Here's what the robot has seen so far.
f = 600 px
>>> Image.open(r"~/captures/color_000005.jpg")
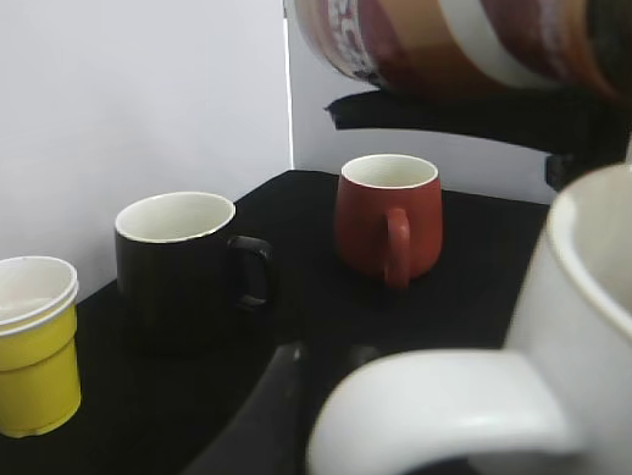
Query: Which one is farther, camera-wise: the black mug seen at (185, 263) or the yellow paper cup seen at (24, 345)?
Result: black mug
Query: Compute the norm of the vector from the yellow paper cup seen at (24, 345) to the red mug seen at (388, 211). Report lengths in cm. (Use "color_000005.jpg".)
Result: 26.0
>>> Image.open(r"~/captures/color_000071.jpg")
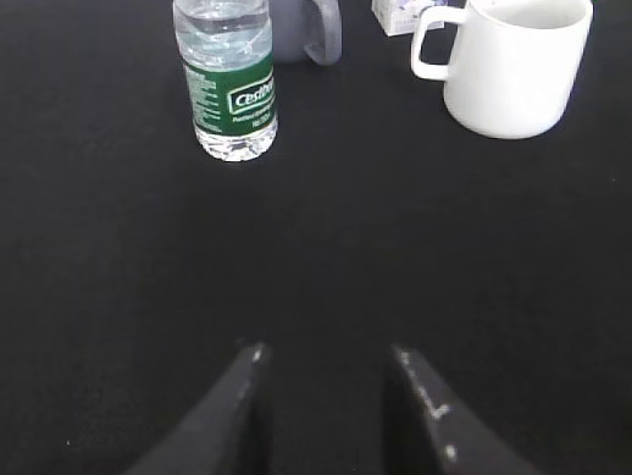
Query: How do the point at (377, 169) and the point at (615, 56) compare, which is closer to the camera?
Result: point at (377, 169)
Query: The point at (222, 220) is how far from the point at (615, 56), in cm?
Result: 36.6
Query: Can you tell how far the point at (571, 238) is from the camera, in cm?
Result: 37.2
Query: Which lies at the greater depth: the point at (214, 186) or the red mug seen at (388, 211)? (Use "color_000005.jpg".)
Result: point at (214, 186)
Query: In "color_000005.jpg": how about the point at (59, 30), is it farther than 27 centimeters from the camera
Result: yes
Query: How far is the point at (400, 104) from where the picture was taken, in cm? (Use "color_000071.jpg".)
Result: 46.4
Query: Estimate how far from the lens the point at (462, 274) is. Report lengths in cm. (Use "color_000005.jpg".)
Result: 49.9
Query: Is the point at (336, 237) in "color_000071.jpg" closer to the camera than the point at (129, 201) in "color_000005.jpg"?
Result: yes
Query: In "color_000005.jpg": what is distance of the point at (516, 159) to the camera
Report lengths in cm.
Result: 62.4
